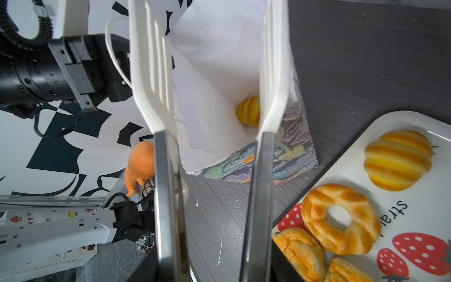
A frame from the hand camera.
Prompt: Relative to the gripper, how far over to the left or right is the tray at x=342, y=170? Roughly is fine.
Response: Roughly 24 cm to the right for the tray at x=342, y=170.

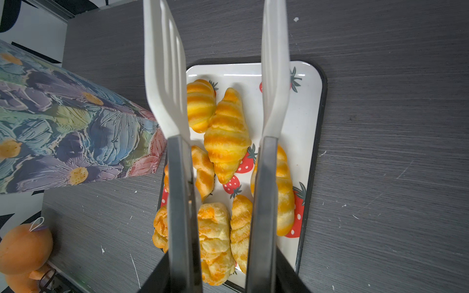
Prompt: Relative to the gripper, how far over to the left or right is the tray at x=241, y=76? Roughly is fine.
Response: Roughly 4 cm to the right for the tray at x=241, y=76.

